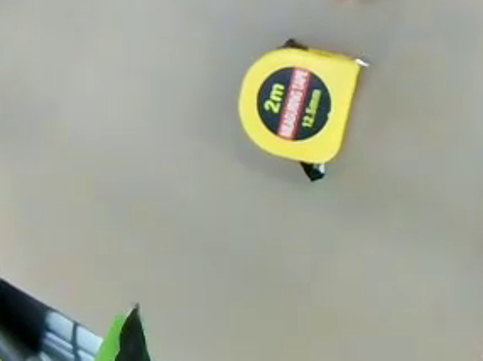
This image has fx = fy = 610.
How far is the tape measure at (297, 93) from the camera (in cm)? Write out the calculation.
True size ≈ 5.9 cm
Opposite edges: (279, 156), (311, 49)
Apparent size = √((311 − 279)² + (156 − 49)²) = 112 px
Distance = focal length × true size ÷ apparent size = 610 × 5.9 ÷ 112 = 32.1 cm
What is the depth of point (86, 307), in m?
0.388
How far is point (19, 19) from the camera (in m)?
0.340
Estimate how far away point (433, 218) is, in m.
0.346
